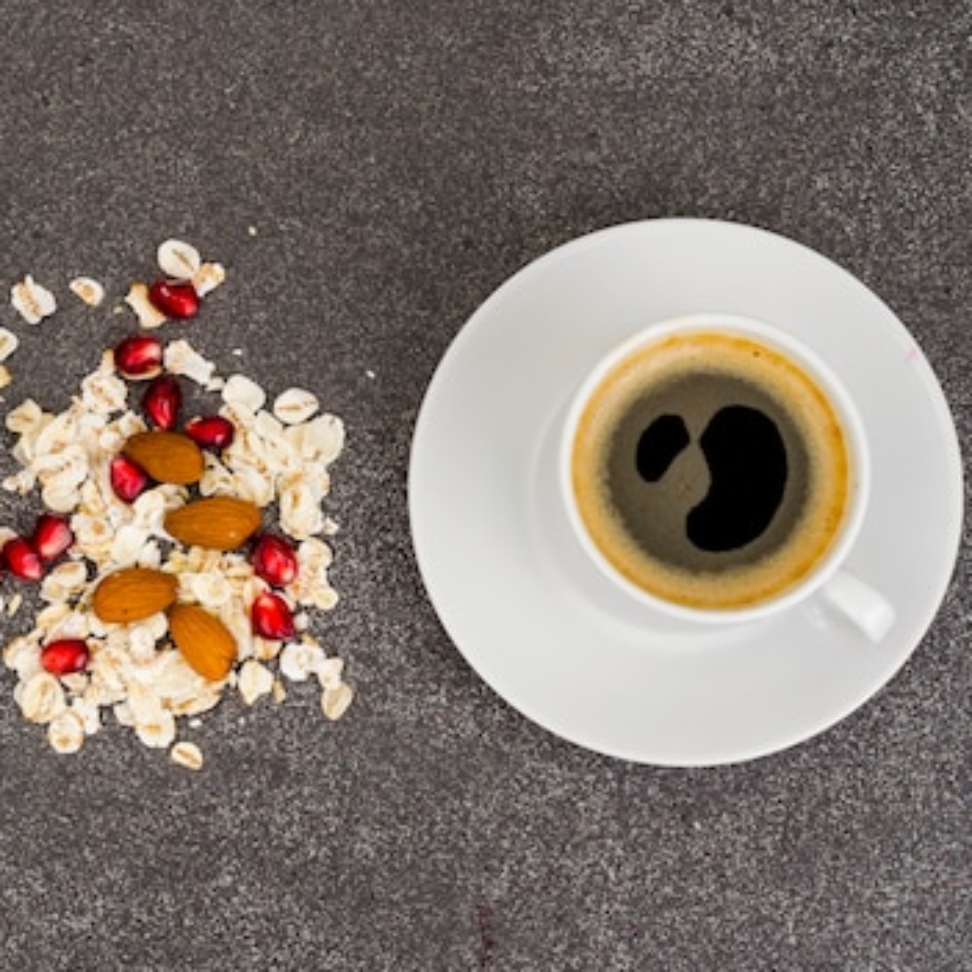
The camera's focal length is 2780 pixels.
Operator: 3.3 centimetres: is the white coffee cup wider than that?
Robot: yes
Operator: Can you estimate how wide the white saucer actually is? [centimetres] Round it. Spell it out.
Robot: fourteen centimetres
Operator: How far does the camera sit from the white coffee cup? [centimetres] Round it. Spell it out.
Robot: seventy centimetres
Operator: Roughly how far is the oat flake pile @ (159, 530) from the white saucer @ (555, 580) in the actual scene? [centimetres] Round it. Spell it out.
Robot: eleven centimetres
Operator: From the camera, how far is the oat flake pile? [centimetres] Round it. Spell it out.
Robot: seventy-five centimetres
